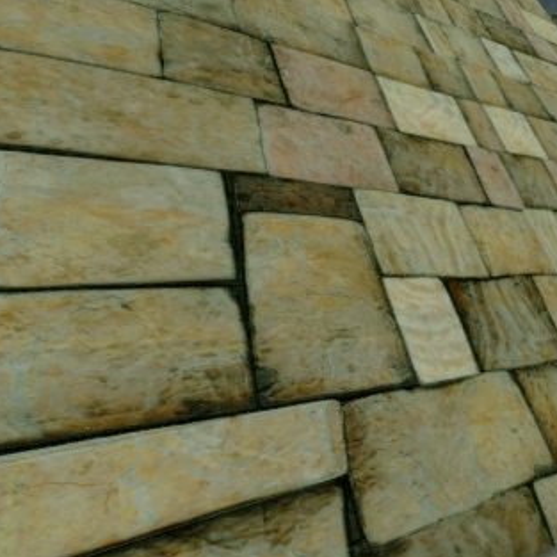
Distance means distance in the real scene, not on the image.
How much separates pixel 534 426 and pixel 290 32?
1652mm

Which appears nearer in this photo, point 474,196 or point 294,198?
point 294,198

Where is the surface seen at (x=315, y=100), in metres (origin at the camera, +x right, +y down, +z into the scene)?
(0.13, -0.65, 2.01)

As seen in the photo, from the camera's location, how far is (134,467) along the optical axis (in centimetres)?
121

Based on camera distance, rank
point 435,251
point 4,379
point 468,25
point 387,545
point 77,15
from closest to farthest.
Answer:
point 4,379 → point 387,545 → point 77,15 → point 435,251 → point 468,25

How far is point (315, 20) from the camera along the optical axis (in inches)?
90.2

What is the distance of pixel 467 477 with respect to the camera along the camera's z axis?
1.52 metres

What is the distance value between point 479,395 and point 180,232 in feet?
3.16

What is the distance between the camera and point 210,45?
6.21ft

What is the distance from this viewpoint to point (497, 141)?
252 cm

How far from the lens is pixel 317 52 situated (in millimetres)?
2175

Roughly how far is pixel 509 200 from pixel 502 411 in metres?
1.00

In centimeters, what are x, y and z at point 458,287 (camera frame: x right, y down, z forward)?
(60, 3, 187)

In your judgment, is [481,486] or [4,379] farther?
[481,486]

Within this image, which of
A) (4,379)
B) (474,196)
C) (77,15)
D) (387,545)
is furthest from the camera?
(474,196)

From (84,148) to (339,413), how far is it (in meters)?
0.89

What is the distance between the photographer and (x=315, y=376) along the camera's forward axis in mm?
1465

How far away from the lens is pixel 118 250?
4.57ft

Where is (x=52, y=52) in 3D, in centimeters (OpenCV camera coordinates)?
(-59, -61, 158)

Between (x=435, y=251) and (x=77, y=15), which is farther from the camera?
(x=435, y=251)

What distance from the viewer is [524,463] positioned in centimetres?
163

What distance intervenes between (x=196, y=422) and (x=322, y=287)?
50cm

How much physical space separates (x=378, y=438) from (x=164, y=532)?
522 millimetres
